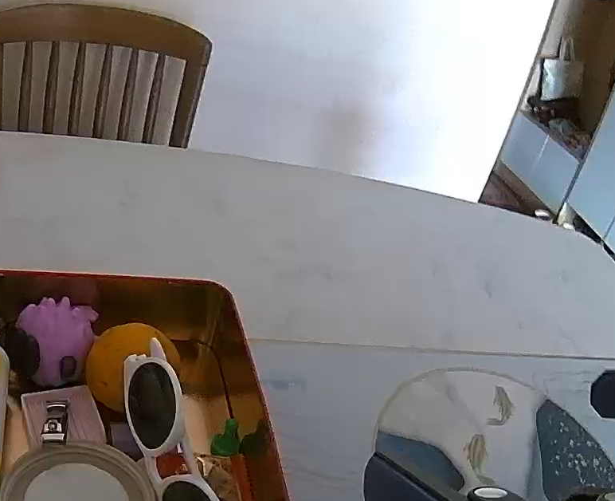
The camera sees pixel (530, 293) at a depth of 0.633 metres.
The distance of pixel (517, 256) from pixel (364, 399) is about 0.371 metres.
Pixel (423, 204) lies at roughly 0.732 metres from the camera.
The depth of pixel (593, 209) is 2.623 metres.
